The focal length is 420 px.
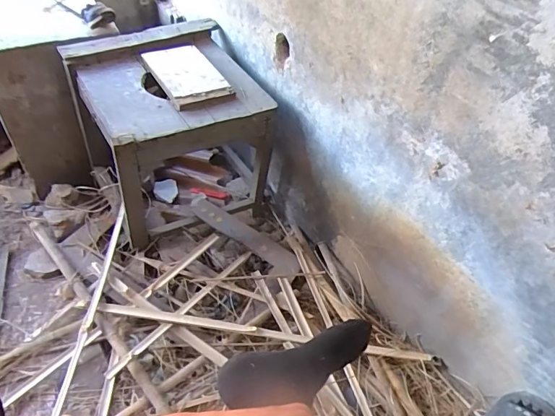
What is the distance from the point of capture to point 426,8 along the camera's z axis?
0.704 meters

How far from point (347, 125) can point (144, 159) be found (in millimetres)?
474

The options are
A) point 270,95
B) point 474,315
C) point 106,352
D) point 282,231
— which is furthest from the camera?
point 282,231

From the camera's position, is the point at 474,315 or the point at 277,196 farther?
the point at 277,196

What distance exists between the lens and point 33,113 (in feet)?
4.051

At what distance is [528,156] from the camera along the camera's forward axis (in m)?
0.649

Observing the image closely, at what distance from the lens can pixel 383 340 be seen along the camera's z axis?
1.013 metres

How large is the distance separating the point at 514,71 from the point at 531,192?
7.45 inches

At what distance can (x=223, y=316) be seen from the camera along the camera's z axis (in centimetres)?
109.5

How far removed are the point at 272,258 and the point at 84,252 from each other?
1.700 ft

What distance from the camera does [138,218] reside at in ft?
3.734

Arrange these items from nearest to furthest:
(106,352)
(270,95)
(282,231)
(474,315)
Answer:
(474,315) → (106,352) → (270,95) → (282,231)

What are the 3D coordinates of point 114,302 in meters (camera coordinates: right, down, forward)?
(-0.406, 0.235, 1.052)

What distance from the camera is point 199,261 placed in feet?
4.040

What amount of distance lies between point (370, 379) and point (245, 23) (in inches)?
38.77

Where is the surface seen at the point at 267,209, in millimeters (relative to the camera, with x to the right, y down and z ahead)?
(-32, 6, 1395)

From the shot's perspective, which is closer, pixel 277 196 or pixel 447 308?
pixel 447 308

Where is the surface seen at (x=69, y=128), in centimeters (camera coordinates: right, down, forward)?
(-61.4, -23.4, 124.8)

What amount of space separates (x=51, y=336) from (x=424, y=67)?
100.3 cm

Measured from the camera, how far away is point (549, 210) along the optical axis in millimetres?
654

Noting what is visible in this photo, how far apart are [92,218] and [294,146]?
606mm

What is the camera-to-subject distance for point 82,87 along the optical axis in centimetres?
105.2

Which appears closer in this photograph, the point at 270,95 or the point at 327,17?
the point at 327,17
